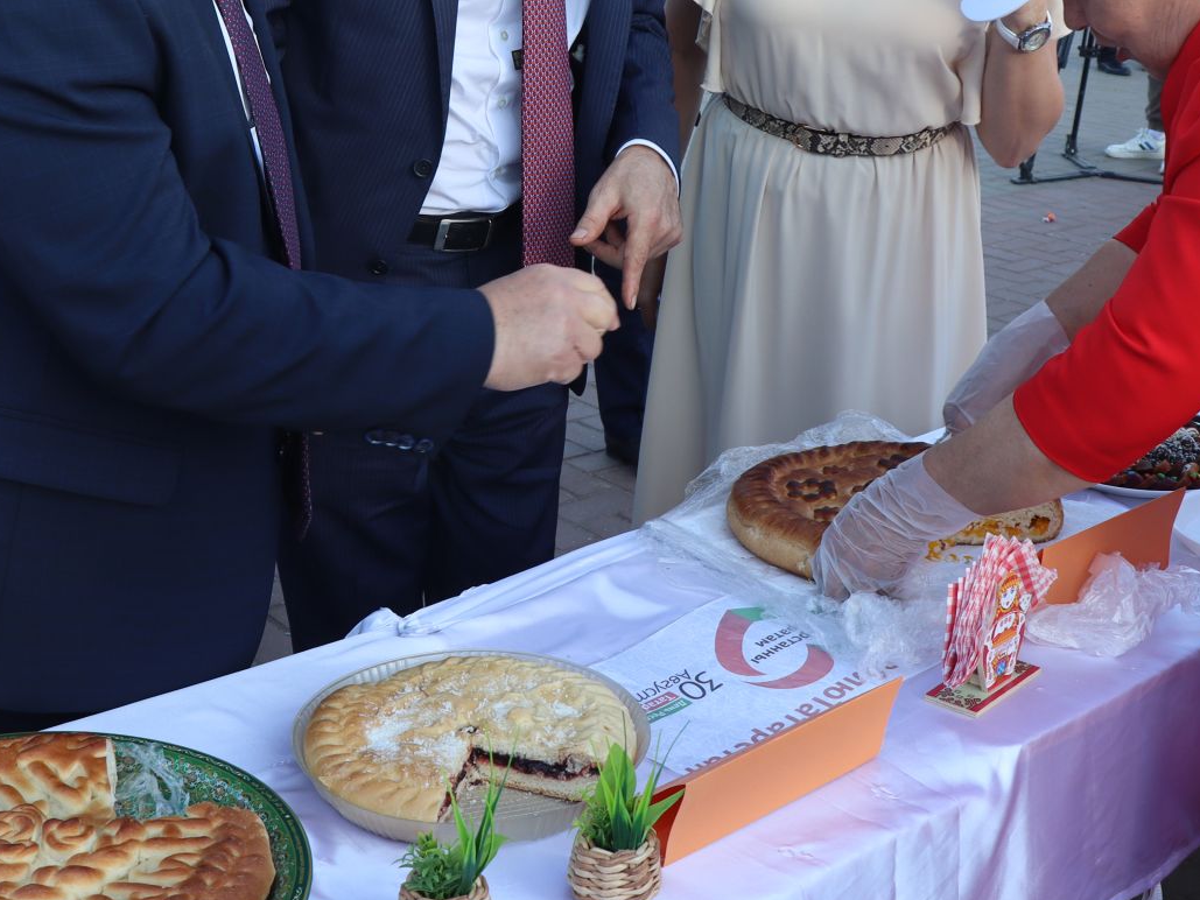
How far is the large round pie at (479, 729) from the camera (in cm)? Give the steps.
Edge pixels: (302, 760), (629, 712)
Real span ~ 30.3 cm
Span in the image = sqrt((629 - 302)**2 + (760 - 712)**2) = 331 px
Focal length ~ 1570 px
Distance from the camera = focal length * real span / span in the image = 1570 * 30.3 / 331 = 143.7 cm
